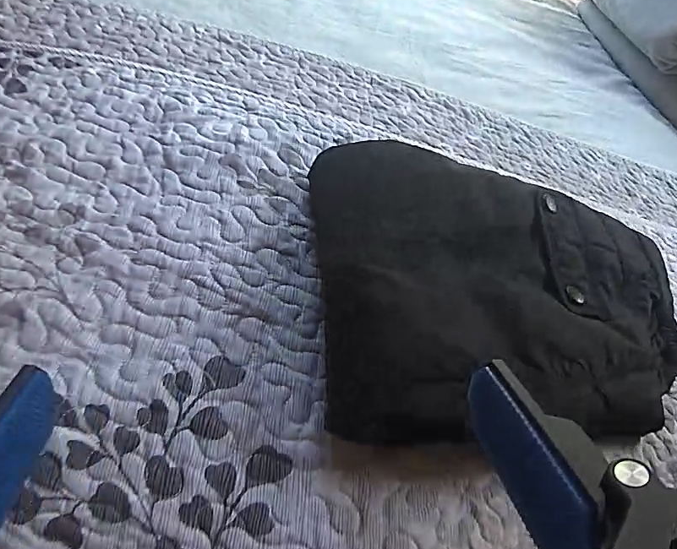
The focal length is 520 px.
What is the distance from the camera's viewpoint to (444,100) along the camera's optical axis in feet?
2.21

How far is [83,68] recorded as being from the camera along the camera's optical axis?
45.8 cm

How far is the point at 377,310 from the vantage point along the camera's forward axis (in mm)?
305

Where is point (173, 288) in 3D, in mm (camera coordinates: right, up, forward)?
(-111, -11, 339)

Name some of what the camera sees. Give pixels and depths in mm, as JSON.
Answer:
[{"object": "lilac quilted bedspread", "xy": [94, 235], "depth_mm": 344}]

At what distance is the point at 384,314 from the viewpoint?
0.30 metres

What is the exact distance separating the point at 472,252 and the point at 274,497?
208mm

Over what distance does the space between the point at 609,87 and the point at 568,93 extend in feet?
0.64

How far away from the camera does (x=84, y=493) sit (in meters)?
0.24

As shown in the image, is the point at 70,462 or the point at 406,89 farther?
the point at 406,89

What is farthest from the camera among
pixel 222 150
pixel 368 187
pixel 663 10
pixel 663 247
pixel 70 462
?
pixel 663 10

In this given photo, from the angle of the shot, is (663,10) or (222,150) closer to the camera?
(222,150)

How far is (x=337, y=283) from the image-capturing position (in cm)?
32.9

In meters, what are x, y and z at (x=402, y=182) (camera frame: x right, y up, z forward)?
(0.049, 0.068, 0.383)

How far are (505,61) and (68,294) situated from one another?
0.83 meters

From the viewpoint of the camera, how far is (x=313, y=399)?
0.33 meters

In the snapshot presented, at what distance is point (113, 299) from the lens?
31.8 centimetres

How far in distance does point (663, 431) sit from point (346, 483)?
1.067 ft
